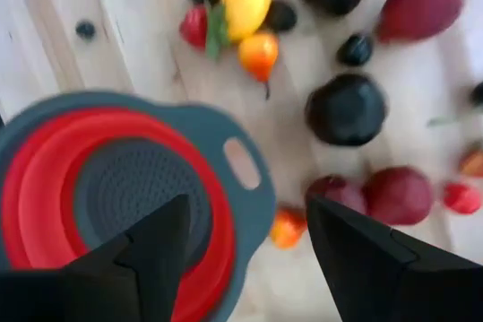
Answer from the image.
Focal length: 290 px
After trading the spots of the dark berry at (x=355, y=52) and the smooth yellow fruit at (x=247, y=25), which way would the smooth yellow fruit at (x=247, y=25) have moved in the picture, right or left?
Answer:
Right
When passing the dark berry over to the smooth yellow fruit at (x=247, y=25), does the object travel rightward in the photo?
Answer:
No
